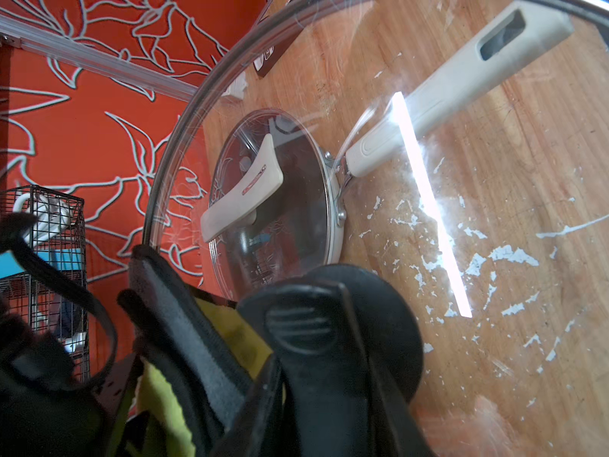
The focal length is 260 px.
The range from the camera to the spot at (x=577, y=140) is 19.7 cm.
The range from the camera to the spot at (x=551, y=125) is 20.9 cm.
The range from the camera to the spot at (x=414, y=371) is 8.5 cm.
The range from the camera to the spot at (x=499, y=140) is 23.8 cm.
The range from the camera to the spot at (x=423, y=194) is 29.4 cm.
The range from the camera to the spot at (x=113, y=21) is 57.6 cm.
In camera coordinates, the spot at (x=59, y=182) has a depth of 55.0 cm.
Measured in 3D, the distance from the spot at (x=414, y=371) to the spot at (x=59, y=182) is 71.4 cm.
